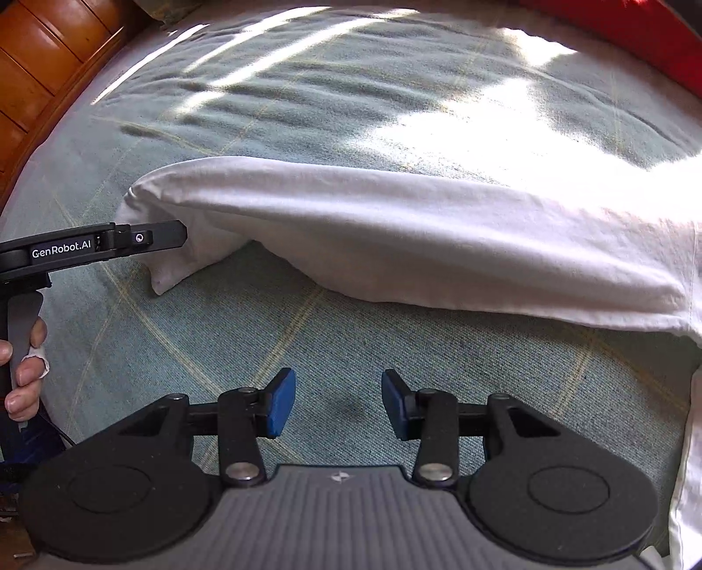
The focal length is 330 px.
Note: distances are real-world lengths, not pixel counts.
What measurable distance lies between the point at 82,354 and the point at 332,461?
0.252 meters

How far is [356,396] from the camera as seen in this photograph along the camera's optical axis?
0.580 feet

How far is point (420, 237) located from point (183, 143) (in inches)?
10.52

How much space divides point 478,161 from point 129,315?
0.296 meters

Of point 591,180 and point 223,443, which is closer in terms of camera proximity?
point 223,443

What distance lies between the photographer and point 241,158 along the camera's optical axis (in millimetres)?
192

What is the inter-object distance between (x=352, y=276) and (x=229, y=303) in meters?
0.086

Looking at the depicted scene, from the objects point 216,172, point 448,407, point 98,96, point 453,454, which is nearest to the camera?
point 453,454

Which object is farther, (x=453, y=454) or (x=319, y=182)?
(x=319, y=182)

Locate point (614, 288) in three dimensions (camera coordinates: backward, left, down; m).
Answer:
(-0.143, -0.162, -0.008)

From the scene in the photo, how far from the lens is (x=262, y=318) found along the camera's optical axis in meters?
0.203

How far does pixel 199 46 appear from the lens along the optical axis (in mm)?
371

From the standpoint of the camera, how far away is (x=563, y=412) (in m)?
0.145

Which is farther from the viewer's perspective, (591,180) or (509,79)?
(509,79)

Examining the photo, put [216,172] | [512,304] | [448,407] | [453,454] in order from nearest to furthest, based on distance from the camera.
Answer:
[453,454], [448,407], [512,304], [216,172]

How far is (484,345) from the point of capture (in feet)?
0.551

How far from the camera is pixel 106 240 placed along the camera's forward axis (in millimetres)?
137

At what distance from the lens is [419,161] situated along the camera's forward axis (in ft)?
0.696

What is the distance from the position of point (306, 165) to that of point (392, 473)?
182 millimetres

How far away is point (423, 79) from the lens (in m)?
0.240

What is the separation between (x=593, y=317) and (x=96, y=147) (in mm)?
595

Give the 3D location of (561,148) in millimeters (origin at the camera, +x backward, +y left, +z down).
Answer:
(-190, -171, -120)

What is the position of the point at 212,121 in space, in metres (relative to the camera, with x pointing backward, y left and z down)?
(-0.280, 0.132, -0.186)
